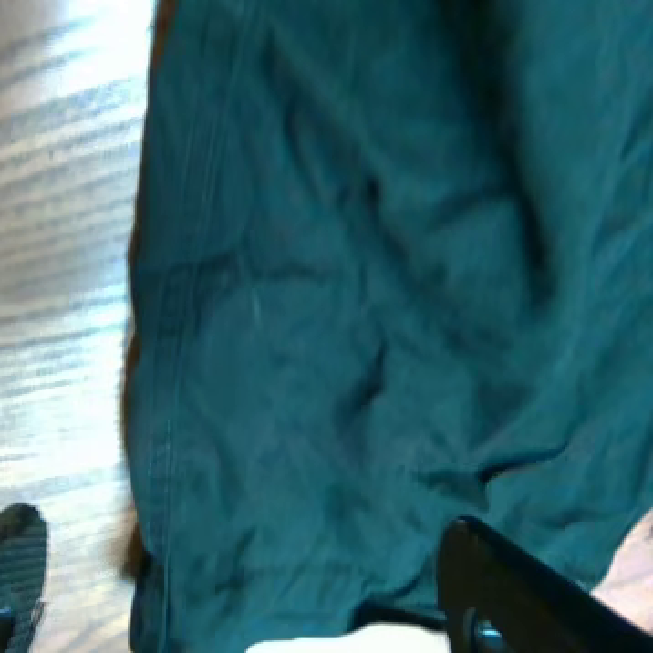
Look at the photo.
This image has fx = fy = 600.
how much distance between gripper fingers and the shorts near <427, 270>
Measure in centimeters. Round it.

13 centimeters

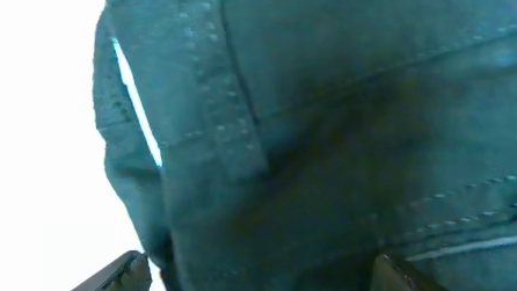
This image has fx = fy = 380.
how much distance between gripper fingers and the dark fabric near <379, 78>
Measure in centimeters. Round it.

6 centimeters

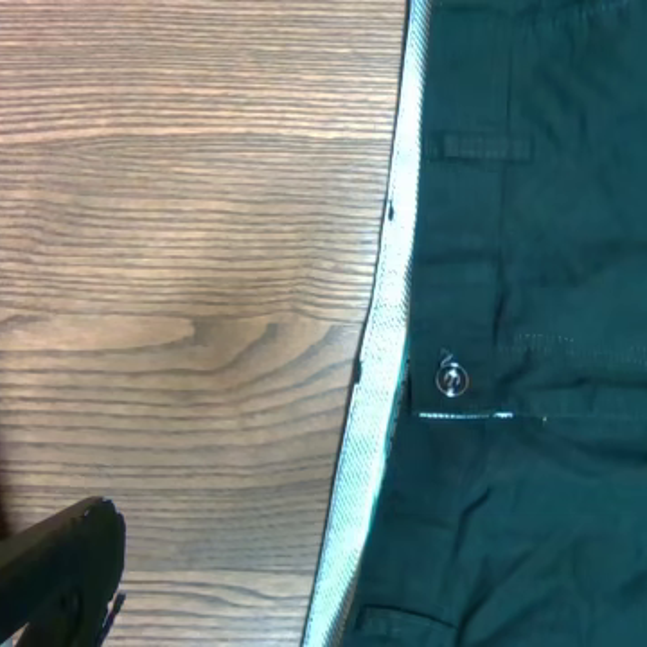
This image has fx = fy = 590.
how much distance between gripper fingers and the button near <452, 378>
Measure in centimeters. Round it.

19 centimeters

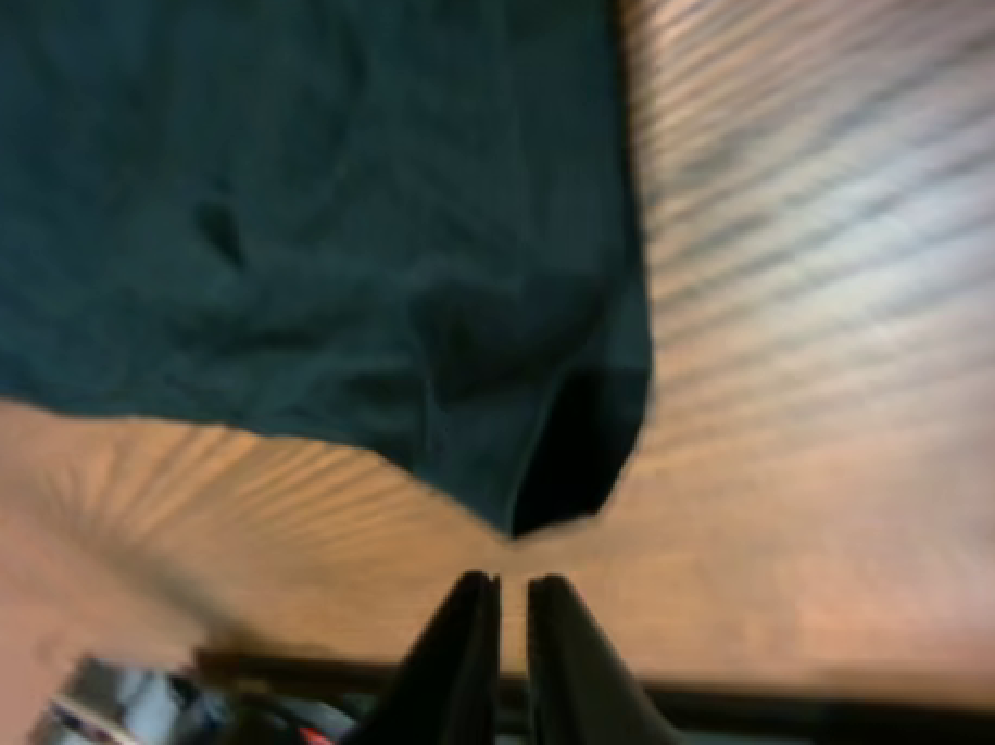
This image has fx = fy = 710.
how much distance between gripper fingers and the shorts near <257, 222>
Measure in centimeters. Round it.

11 centimeters

